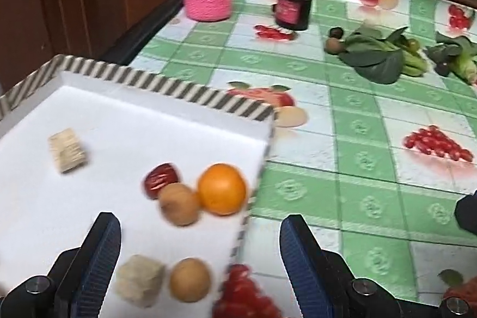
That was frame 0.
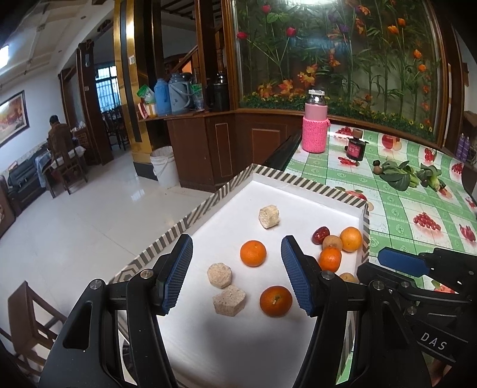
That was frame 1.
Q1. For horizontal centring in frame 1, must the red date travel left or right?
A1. Left

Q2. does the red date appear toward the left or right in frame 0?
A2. Left

